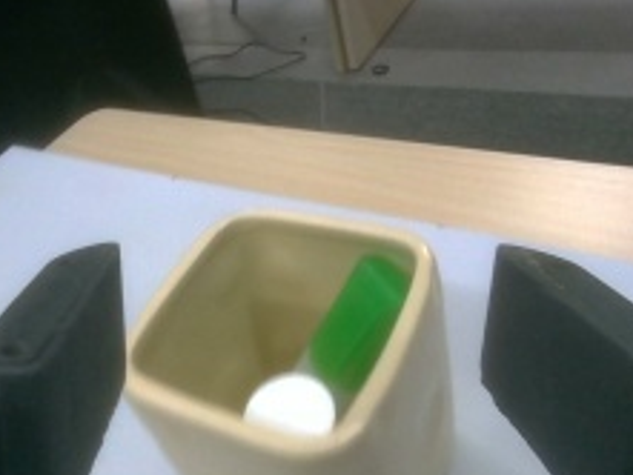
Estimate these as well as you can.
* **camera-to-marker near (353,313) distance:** 20 cm
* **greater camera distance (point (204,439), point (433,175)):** point (433,175)
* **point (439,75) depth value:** 174 cm
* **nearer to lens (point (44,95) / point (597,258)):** point (597,258)
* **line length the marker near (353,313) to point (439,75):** 165 cm
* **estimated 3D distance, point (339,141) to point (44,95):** 107 cm
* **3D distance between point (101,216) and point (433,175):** 23 cm
